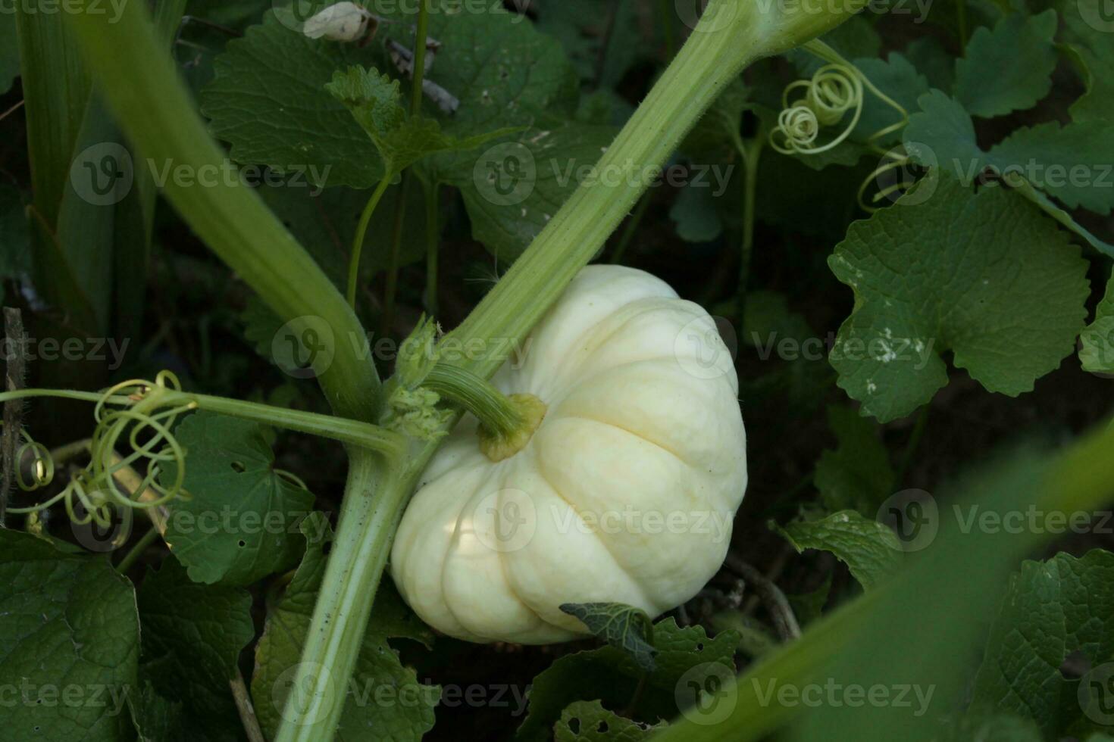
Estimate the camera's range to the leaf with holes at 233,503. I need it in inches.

It's about 15.5 in away.

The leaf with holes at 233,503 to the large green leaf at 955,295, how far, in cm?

Straight line: 19.8 cm.

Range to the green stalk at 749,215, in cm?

Estimated at 48.6 cm.

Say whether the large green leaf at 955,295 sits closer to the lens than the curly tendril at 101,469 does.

no

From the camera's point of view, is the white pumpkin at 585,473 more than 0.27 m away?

yes

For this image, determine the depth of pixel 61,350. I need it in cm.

I'd say 46.6 cm.

